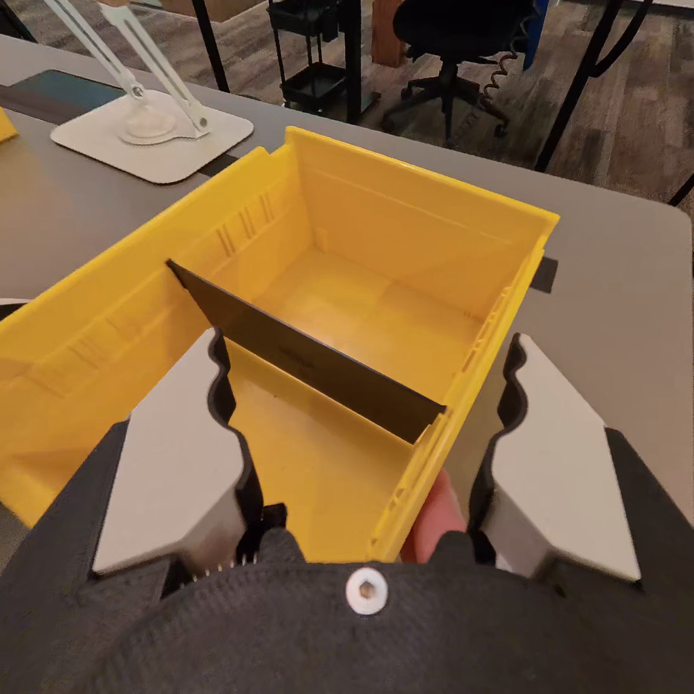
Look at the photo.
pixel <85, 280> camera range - 18.8 cm
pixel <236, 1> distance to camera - 283.4 cm
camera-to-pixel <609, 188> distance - 157.1 cm
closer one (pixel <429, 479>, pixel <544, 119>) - Pixel <429, 479>
